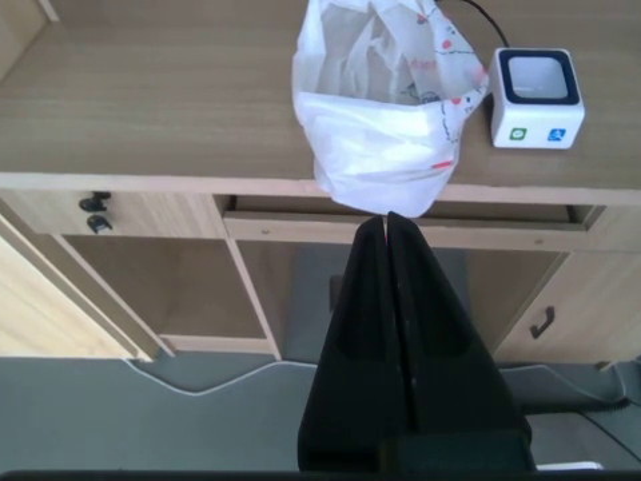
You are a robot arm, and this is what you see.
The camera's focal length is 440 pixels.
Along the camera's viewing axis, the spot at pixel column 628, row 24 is 706 mm out.
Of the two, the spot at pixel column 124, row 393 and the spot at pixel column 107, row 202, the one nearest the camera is the spot at pixel column 107, row 202.
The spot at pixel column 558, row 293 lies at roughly 743 mm from the camera.
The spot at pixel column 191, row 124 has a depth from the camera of 592 mm.
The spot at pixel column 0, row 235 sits 677 mm from the camera.
